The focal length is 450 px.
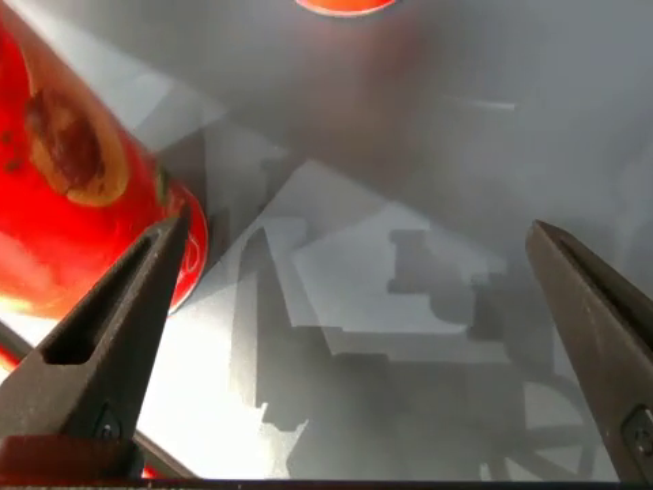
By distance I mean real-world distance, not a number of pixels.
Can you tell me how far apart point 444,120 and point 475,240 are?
54mm

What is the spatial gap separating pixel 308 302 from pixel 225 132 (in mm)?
85

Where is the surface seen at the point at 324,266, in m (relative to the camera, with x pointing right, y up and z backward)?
(-0.001, -0.008, -0.169)

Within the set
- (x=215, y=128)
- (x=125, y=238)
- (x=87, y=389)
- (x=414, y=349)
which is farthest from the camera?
(x=215, y=128)

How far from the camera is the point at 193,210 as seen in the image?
0.173 m

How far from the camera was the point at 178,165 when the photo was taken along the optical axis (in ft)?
0.628

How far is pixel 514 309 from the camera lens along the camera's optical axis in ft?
0.519

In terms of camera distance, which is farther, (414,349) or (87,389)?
(414,349)

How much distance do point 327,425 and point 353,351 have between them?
1.01 inches

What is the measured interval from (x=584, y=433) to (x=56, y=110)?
17.3cm

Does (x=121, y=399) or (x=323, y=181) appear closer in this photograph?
(x=121, y=399)

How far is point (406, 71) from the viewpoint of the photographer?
7.72 inches

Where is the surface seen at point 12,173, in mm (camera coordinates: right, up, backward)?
(-60, 14, -85)

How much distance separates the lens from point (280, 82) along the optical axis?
20.1cm

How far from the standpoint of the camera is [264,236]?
17.6cm

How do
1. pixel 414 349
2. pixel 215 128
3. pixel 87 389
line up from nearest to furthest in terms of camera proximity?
1. pixel 87 389
2. pixel 414 349
3. pixel 215 128

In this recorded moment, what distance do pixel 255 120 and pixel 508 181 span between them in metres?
0.108

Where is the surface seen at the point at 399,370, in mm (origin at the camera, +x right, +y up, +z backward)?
(25, -43, -155)

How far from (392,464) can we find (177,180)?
13.1 cm

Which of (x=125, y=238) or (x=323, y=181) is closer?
(x=125, y=238)

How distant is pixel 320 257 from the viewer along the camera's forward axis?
170 millimetres

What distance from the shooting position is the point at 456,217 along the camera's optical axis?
0.564 feet

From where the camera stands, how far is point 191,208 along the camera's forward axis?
0.558 feet
